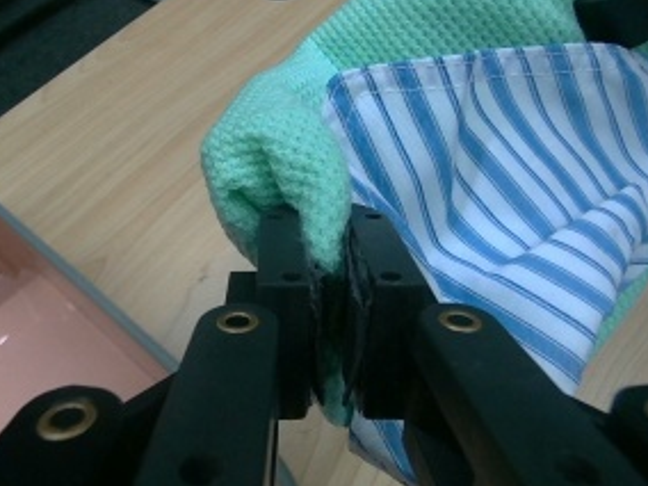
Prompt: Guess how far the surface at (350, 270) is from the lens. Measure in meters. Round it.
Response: 0.09 m

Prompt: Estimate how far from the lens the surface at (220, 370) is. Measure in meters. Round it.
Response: 0.06 m

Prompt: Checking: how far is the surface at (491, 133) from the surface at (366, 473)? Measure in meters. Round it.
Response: 0.18 m

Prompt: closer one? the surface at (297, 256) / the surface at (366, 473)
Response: the surface at (297, 256)

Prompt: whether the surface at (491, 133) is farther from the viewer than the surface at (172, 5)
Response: no

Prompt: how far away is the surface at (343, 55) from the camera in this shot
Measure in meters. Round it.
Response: 0.13 m

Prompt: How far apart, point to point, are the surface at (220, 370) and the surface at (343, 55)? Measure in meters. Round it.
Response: 0.10 m

